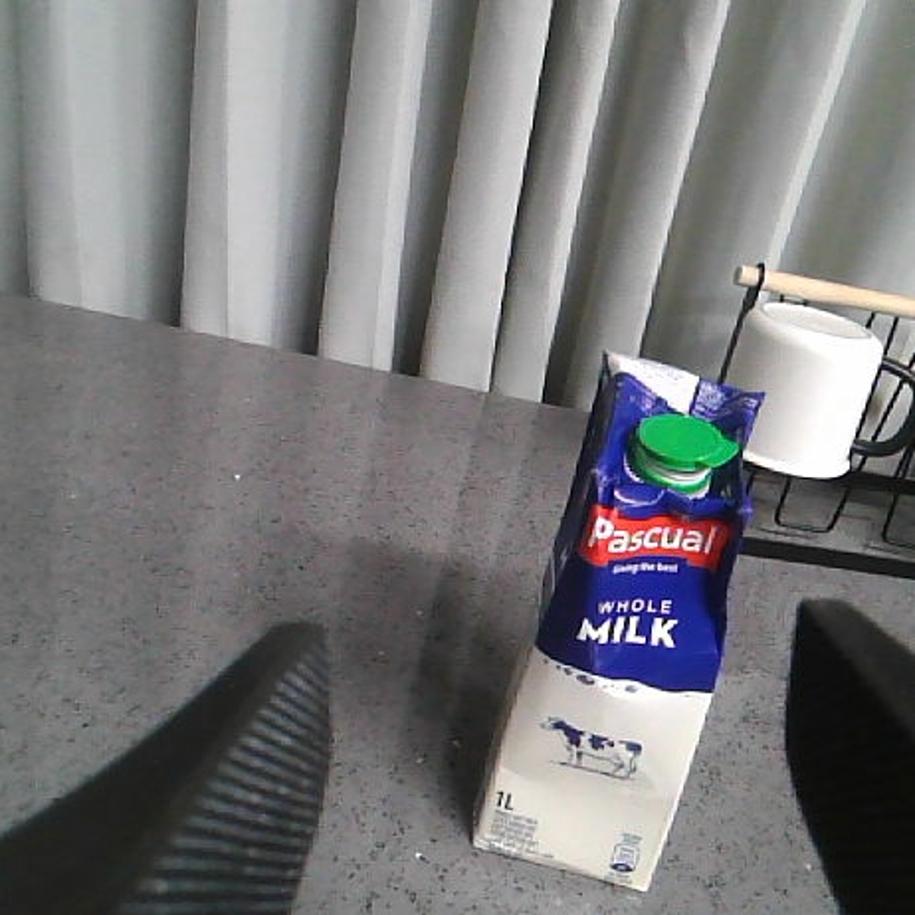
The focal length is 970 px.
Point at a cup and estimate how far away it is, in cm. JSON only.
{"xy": [809, 357], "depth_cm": 58.1}
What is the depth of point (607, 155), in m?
0.733
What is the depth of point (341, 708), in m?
0.451
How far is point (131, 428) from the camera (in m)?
0.622
